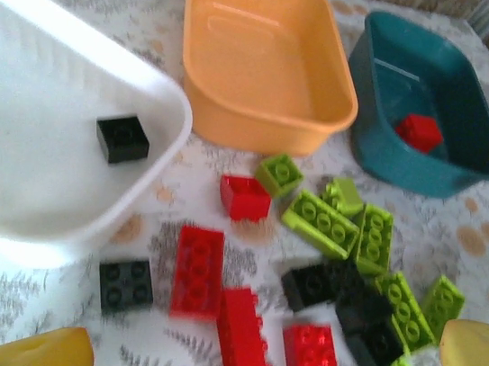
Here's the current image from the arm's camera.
Find the distance between the black square lego at x=122, y=138 and the camera. Report lengths in centimeters. Number only. -> 26.8
Find the true width of the long lime-green plastic brick at x=308, y=215. Report lengths in centimeters. Number only. -> 3.7
quick check: the long lime-green plastic brick at x=308, y=215 or the orange tray closer to cam? -> long lime-green plastic brick
how long is the long lime-green plastic brick at x=308, y=215
Report lengths in centimeters. Number only. -> 6.5
Straight-line distance, the black square lego at x=122, y=138 to the orange tray at x=268, y=86? Report lengths in centimeters. Number only. -> 18.9
